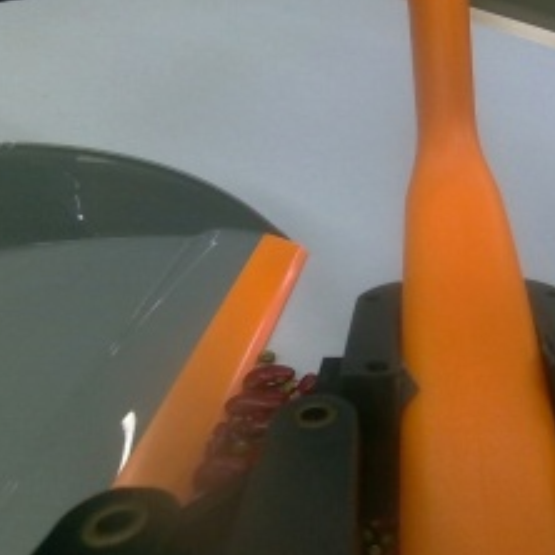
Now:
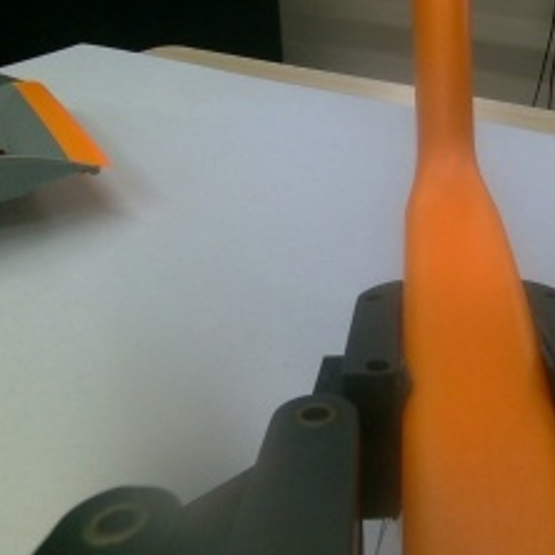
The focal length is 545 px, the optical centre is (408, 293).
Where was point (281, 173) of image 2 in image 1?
[516, 133]
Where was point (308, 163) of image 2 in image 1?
[543, 126]
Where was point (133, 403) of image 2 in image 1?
hidden
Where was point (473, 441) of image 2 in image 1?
moved
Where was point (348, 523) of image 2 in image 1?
on the gripper
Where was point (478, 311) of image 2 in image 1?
moved
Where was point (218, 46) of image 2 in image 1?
out of view
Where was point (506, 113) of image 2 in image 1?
out of view
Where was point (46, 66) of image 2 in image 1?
out of view
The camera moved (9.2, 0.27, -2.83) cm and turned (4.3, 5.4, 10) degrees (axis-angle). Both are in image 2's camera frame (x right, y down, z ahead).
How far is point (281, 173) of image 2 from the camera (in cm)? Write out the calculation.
Match in image 1: (516, 133)
Lens distortion: small
With the camera's turn undone = (516, 133) rotated by (-4.3, -5.4, -10) degrees = (437, 167)
Shift in x = 437 - 281 = 156 px
Pixels from centre = 437 - 408 = 29 px
Depth = (focal length * move right - pixels from centre * move ahead) / shift = (545 * 9.2 - 29 * (-2.83)) / 156 = (5014 - (-82.07)) / 156 = 5096.07 / 156 = 32.7 cm
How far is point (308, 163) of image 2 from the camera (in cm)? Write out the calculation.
Match in image 1: (543, 126)
Lens distortion: small
With the camera's turn undone = (543, 126) rotated by (-4.3, -5.4, -10) degrees = (461, 156)
Shift in x = 461 - 308 = 153 px
Pixels from centre = 461 - 408 = 53 px
Depth = (focal length * move right - pixels from centre * move ahead) / shift = (545 * 9.2 - 53 * (-2.83)) / 153 = (5014 - (-149.99)) / 153 = 5163.99 / 153 = 33.8 cm
